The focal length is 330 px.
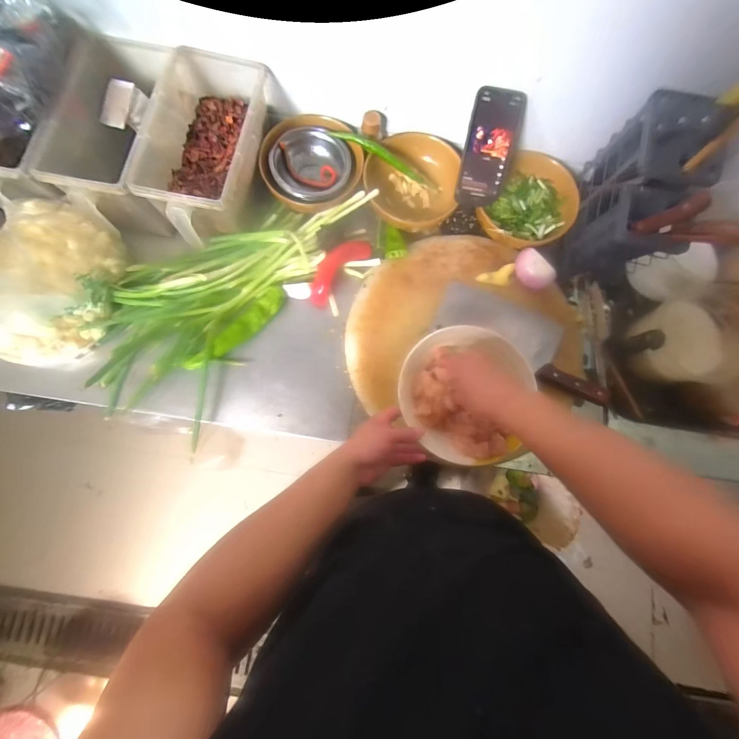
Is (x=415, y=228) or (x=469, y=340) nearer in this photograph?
(x=469, y=340)

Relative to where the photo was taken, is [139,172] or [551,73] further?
[551,73]

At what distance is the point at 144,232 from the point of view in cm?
62.8

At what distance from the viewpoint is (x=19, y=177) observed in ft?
1.667

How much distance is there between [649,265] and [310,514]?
0.689 meters

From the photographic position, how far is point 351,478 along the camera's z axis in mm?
429

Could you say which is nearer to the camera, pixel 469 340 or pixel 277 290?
pixel 469 340

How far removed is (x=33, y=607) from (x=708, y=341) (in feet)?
6.907

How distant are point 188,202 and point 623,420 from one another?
33.06 inches

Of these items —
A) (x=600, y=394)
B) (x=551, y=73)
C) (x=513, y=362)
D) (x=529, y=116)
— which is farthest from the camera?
(x=529, y=116)

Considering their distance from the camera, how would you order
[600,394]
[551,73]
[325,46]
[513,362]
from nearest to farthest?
[513,362] → [600,394] → [551,73] → [325,46]

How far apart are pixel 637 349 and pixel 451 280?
0.327m

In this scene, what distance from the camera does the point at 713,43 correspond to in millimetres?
509

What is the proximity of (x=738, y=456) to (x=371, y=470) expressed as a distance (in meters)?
0.813

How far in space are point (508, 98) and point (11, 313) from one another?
82.9cm

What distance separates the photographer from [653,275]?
1.916 ft

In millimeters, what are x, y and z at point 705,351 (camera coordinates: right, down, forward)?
(572, -31, 562)

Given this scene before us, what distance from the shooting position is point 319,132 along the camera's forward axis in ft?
2.050

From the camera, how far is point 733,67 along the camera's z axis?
0.501 m

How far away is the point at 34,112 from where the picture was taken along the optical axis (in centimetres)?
49.0

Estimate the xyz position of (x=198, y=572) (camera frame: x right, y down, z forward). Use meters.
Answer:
(-0.156, 0.185, 0.301)

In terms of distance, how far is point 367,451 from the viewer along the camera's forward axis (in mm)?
444

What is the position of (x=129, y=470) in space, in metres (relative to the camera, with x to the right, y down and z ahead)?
(-0.957, 0.402, 1.316)
